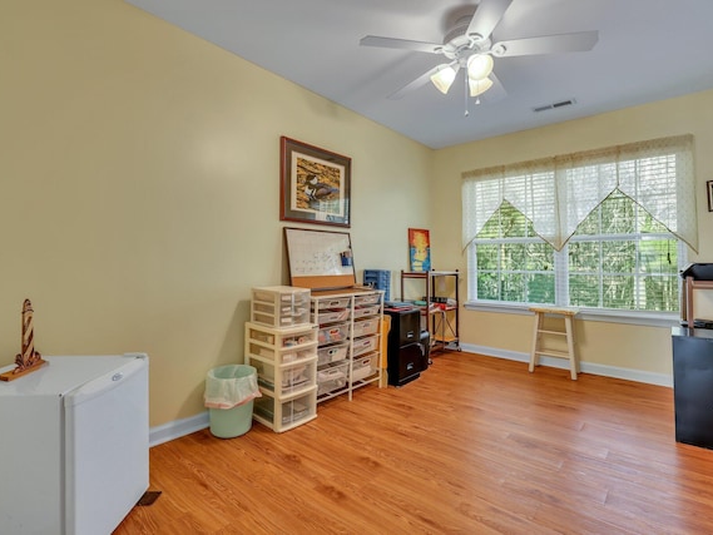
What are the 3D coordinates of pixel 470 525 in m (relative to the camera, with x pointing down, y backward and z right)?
(1.09, -1.46, 0.48)

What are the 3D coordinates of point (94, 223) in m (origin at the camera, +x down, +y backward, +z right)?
(-0.24, -1.79, -1.42)

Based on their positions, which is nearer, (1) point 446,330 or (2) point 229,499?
(2) point 229,499

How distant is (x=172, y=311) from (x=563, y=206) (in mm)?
3798

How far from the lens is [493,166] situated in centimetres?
411

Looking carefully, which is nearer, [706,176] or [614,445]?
[614,445]

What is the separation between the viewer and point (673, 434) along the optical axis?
2.29 metres

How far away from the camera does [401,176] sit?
13.2ft

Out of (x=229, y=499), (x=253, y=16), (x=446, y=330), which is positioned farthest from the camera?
(x=446, y=330)

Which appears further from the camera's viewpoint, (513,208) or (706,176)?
(513,208)

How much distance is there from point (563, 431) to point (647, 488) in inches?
23.0

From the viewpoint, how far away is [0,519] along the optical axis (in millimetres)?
1132

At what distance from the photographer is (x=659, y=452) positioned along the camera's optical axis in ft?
6.75

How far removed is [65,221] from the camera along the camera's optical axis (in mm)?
1700

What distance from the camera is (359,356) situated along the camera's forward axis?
9.73 feet

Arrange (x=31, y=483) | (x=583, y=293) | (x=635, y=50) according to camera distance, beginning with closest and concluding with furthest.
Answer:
(x=31, y=483) → (x=635, y=50) → (x=583, y=293)

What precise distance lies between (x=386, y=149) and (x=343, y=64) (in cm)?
136

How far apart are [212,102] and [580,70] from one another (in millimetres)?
2737

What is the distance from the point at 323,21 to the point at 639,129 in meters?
3.11

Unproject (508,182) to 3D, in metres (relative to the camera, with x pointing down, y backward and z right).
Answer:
(-0.99, -4.02, 1.76)

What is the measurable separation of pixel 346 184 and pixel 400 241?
1087mm

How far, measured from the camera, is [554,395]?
296cm

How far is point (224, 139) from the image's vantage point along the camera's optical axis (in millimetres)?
2352
